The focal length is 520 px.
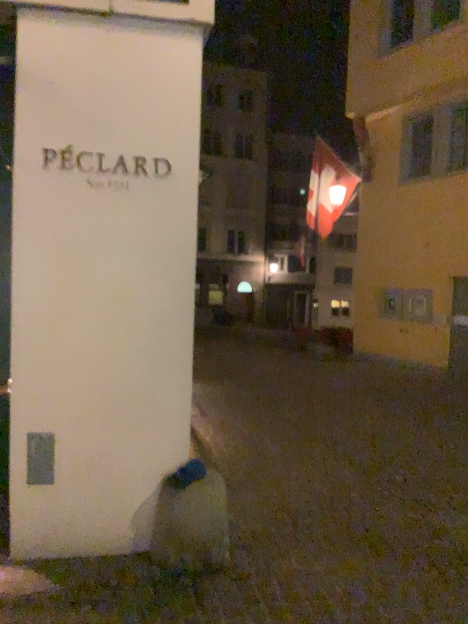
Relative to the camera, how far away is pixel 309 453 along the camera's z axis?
4.79 metres

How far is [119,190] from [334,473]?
2.93m

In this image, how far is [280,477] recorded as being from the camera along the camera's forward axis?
14.0 feet

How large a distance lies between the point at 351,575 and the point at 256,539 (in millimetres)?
623

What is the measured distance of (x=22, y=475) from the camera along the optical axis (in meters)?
2.95

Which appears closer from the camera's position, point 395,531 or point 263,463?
point 395,531

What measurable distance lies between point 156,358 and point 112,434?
502 mm

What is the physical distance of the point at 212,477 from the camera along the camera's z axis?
9.85ft

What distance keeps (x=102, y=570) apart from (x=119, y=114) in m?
2.52

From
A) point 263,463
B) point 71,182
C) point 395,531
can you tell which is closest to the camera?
point 71,182

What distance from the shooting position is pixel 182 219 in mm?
2988

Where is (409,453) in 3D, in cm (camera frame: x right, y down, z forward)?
(164, 138, 489)

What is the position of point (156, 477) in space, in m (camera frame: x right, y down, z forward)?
(-0.45, 1.01, 3.07)

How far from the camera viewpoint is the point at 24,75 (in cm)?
281

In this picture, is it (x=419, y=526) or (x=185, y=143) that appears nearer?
(x=185, y=143)

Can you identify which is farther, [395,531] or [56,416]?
[395,531]

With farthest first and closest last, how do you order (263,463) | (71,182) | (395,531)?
(263,463), (395,531), (71,182)

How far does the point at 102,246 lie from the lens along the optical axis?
295 cm

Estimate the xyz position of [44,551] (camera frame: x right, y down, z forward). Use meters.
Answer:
(-1.08, 1.41, 3.00)

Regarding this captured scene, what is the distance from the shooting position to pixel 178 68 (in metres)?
2.96

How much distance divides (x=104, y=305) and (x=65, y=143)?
910mm

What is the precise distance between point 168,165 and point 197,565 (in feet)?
7.34

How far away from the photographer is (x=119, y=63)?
290cm
